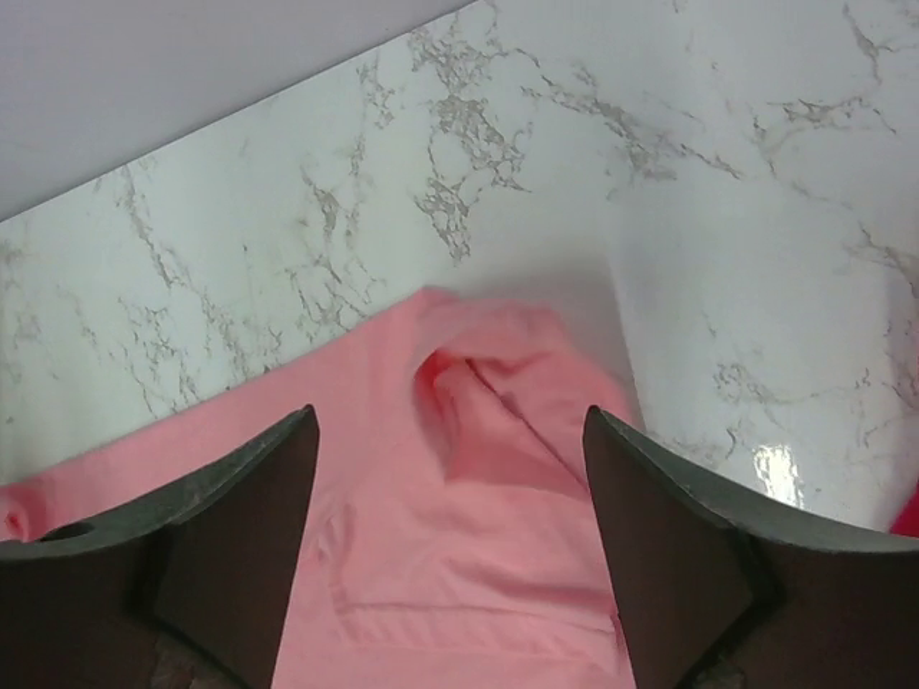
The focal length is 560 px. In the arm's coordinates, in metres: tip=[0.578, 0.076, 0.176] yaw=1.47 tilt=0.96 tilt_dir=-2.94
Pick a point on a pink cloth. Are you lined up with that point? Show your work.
Pink cloth: at (451, 570)
Spot straight below the gripper: (571, 394)
Gap right in the picture ~ -0.071 m
Gap up in the picture ~ -0.102 m
Picture right, in the arm's axes = (cos(yaw), sin(yaw)) = (cos(1.47), sin(1.47)) = (0.101, 0.995)
Picture up, in the arm's axes = (-sin(yaw), cos(yaw)) = (-0.995, 0.101)
Move = gap right * picture right + gap up * picture up = -0.071 * (0.101, 0.995) + (-0.102) * (-0.995, 0.101) = (0.094, -0.081) m
Target = tip + move = (0.578, 0.076) + (0.094, -0.081) = (0.672, -0.005) m
Length of the move = sqrt(0.094**2 + (-0.081)**2) = 0.124 m
Lined up (within 0.02 m)? 0.124 >= 0.02, so no
